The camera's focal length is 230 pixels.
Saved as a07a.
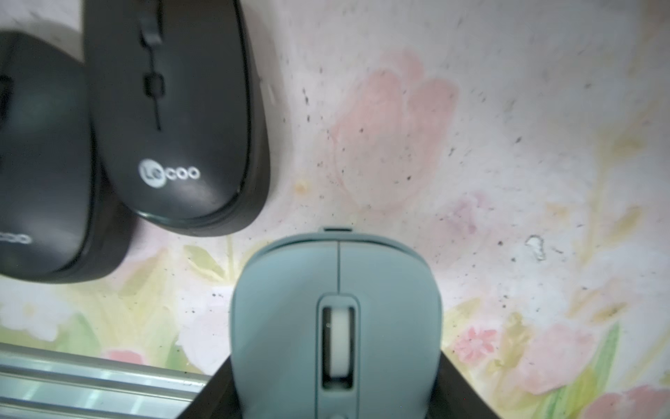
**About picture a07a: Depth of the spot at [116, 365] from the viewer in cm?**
15.1 centimeters.

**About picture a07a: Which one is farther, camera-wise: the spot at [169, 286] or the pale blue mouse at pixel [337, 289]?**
The spot at [169, 286].

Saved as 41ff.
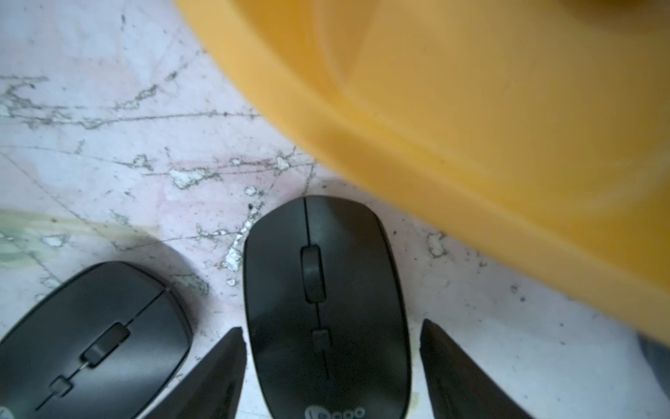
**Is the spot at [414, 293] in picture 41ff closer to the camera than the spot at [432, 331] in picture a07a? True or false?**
False.

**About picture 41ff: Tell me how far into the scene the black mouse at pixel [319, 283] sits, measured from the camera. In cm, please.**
8.4 centimeters.

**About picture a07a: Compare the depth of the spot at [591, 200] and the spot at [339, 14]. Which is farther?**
The spot at [591, 200].

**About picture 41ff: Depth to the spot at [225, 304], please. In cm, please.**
10.9 centimeters.

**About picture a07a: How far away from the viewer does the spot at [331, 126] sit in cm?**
10.9 centimeters.

